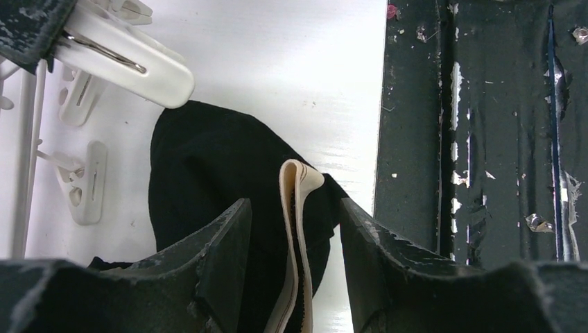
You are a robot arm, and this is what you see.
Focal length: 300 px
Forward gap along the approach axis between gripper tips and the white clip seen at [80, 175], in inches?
Around 1.7 in
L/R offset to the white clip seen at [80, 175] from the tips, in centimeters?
Left by 14.5 cm
